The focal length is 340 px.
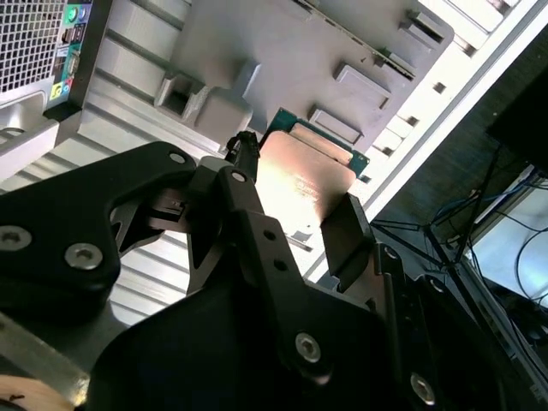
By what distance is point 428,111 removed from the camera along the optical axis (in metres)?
0.346

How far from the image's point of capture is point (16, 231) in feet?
0.206

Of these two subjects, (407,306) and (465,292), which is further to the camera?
(465,292)

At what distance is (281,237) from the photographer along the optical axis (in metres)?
0.090

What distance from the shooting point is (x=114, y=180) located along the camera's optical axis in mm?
87

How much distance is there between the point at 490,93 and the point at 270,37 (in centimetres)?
112.2

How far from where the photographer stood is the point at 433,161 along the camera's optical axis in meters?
1.271

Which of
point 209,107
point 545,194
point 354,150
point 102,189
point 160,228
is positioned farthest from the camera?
point 545,194

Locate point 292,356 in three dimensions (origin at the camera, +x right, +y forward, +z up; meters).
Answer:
(0.004, 0.062, -0.028)

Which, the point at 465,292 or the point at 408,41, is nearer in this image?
the point at 408,41

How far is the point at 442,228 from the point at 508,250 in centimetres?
26.8

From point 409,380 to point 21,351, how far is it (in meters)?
0.074

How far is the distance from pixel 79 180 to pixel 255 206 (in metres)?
0.047

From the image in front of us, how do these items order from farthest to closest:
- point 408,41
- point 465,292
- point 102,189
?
point 465,292 > point 408,41 > point 102,189

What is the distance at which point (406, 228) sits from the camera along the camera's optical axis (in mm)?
1308

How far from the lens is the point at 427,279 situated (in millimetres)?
115

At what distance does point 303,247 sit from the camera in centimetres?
44.6

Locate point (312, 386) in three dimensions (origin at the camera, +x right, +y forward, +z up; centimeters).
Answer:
(0.7, 6.0, -3.3)

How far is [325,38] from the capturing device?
0.308 meters

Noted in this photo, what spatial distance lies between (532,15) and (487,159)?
112.2 cm

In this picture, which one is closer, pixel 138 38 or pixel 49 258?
pixel 49 258

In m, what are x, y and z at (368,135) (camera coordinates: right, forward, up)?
(0.100, 0.354, 0.070)

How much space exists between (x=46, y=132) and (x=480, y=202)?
1255 mm
